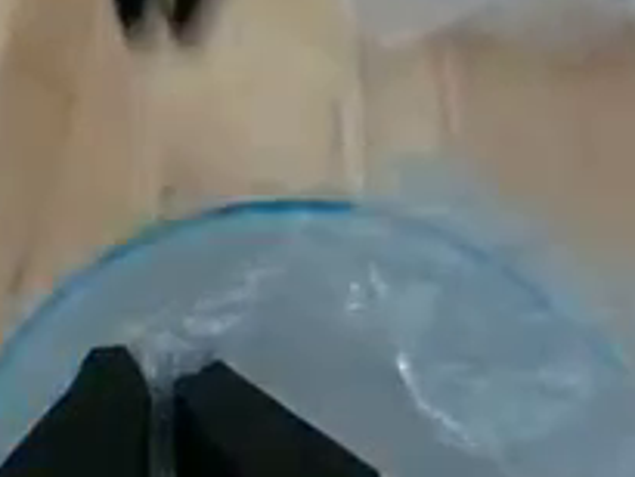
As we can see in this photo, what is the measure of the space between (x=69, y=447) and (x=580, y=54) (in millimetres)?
263

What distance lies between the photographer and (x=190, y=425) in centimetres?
8.8

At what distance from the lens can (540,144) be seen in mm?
297

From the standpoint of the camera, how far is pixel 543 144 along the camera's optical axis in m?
0.297

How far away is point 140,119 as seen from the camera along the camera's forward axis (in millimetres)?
288

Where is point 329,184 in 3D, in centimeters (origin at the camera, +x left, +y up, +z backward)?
(-0.2, 1.5, -28.3)

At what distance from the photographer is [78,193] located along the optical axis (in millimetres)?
273

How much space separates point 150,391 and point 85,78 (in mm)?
216

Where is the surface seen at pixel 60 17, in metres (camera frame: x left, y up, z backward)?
(0.080, 0.069, -0.304)

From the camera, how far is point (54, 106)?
11.29 inches

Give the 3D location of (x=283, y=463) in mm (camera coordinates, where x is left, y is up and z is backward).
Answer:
(3, -17, -79)

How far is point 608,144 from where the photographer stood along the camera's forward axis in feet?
0.982

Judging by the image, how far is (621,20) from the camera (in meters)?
0.320

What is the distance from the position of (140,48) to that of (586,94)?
0.417ft

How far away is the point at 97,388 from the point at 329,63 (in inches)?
8.84

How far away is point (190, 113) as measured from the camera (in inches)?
11.44
